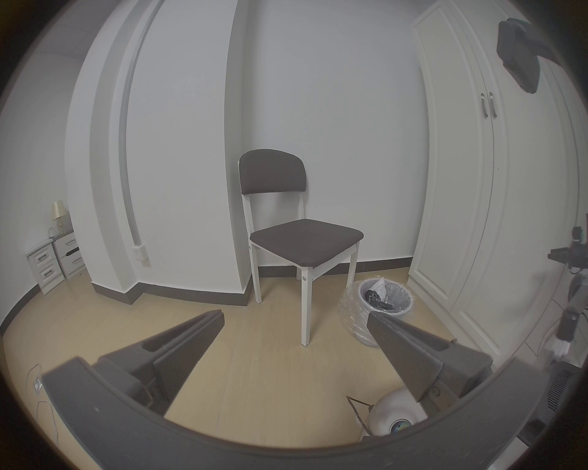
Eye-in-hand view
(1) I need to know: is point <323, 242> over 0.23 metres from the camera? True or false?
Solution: True
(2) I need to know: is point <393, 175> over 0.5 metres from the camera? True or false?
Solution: True
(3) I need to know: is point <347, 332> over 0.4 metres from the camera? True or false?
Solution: True
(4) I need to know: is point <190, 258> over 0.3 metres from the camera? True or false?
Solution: True
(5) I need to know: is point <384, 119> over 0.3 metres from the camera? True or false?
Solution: True
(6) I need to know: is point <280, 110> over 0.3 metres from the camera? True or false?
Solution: True
